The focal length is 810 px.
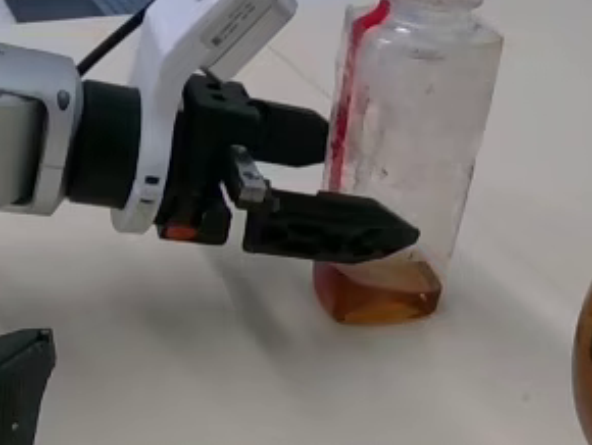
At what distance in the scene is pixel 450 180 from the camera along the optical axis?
34.1 centimetres

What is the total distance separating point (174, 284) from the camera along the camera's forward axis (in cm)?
38.0

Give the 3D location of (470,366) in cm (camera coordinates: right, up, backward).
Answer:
(7.6, -6.3, -35.4)

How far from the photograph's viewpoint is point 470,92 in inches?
12.46

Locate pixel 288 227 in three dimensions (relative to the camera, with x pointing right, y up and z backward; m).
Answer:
(-0.003, -0.003, -0.317)

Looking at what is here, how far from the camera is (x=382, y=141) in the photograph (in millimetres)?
331

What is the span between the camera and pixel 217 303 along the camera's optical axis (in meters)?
0.37

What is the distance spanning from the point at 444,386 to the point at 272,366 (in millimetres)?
73

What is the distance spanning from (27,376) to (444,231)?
28.2 centimetres

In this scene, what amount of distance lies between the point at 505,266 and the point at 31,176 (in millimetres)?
241

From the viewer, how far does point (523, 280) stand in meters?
0.41

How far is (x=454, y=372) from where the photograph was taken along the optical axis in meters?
0.35

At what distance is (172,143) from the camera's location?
1.019ft

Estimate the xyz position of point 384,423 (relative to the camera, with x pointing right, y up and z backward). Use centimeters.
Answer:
(3.5, -8.1, -31.9)

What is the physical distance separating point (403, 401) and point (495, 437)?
0.04 m

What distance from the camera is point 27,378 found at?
9.1 cm

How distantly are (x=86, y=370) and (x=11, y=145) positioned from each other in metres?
0.10

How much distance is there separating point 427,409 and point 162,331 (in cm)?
11.8
